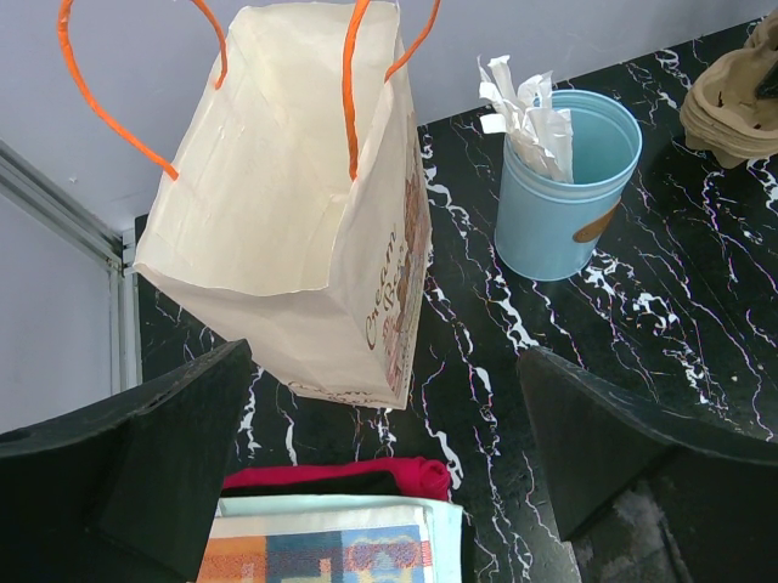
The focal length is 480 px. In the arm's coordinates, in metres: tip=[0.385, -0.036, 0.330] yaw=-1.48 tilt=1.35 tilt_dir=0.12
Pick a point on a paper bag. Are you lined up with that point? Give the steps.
Paper bag: pixel (304, 243)
Going straight down, the gripper lands at: (434, 475)
Gap right in the picture ≈ -0.120 m
Gap up in the picture ≈ 0.216 m
Picture right, in the arm's axes = (cos(yaw), sin(yaw)) = (cos(-1.48), sin(-1.48)) = (0.091, -0.996)
Picture up, in the arm's axes = (-sin(yaw), cos(yaw)) = (0.996, 0.091)
Move = gap right * picture right + gap up * picture up = -0.120 * (0.091, -0.996) + 0.216 * (0.996, 0.091) = (0.204, 0.139) m
Target = tip + move = (0.385, -0.036) + (0.204, 0.139) = (0.589, 0.103) m
Length of the move = sqrt(0.204^2 + 0.139^2) = 0.247 m
Lined up (within 0.02 m)? 0.247 >= 0.02, so no
